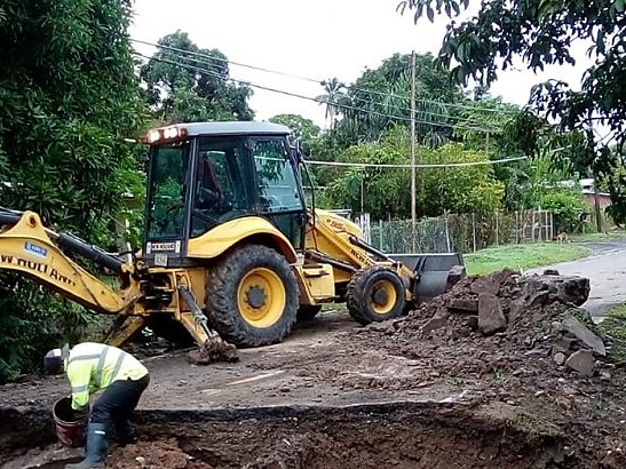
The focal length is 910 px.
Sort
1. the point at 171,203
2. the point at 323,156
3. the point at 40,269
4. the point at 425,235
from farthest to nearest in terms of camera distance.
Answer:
the point at 323,156 → the point at 425,235 → the point at 171,203 → the point at 40,269

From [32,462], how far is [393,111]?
35909mm

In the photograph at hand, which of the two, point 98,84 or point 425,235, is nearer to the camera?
point 98,84

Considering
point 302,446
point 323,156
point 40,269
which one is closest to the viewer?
point 302,446

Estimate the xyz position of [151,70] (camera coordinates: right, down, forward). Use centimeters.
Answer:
(-618, -629, 3483)

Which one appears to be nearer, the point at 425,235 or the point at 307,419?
the point at 307,419

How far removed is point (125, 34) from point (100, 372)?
5.26 meters

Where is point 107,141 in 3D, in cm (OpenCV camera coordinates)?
(-225, -102, 995)

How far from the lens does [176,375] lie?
8.55 meters

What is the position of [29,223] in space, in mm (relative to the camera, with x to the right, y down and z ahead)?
(-2537, -97, 8154)

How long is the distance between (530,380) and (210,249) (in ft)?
12.2

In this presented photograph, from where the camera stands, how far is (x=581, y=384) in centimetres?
813

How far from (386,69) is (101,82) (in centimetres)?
3591

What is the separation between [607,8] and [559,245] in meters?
29.2

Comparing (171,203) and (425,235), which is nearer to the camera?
(171,203)

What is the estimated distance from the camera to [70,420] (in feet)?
23.0

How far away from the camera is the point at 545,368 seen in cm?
834

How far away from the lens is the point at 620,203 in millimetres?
9672

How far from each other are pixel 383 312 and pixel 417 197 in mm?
22573

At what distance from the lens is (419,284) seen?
1267 cm

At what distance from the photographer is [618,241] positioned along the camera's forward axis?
3726cm

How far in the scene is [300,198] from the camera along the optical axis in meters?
11.0

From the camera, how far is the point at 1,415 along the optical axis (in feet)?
24.6
